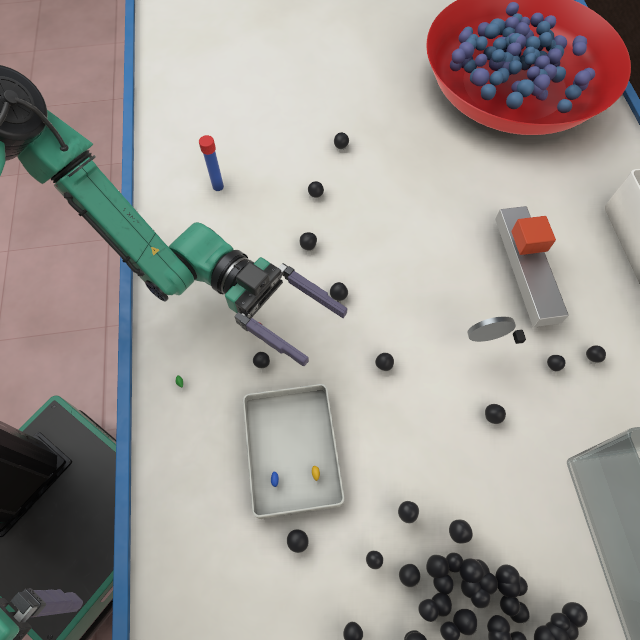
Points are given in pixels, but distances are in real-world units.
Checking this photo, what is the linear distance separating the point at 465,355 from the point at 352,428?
22.3cm

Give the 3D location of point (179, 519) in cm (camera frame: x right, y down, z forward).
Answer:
(-20.1, 28.5, 76.6)

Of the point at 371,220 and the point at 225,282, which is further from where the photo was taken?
the point at 371,220

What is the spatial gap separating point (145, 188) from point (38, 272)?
996mm

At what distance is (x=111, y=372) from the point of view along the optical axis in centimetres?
164.8

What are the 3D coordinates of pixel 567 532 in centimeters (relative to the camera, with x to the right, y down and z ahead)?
(35.0, 30.0, 75.8)

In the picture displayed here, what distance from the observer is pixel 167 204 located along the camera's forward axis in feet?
3.310

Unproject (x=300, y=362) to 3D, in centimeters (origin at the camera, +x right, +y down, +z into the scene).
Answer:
(-2.6, 5.7, 72.5)

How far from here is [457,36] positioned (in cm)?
116.7

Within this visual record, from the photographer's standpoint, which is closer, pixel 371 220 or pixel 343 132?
pixel 371 220

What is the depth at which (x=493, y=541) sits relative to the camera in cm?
75.3

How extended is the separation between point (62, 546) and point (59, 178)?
907mm

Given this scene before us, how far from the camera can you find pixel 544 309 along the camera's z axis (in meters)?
0.861

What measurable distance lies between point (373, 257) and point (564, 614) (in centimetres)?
59.9

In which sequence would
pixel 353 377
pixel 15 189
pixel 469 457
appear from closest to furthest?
pixel 469 457, pixel 353 377, pixel 15 189

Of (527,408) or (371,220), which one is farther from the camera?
(371,220)

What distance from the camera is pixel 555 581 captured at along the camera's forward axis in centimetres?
73.1

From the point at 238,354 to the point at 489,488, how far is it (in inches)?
17.16

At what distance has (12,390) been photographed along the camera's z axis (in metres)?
1.624

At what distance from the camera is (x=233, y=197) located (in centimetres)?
101.6

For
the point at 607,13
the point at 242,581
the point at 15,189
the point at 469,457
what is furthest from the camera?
the point at 15,189

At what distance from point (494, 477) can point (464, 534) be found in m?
0.118

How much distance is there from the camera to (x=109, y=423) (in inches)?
62.17
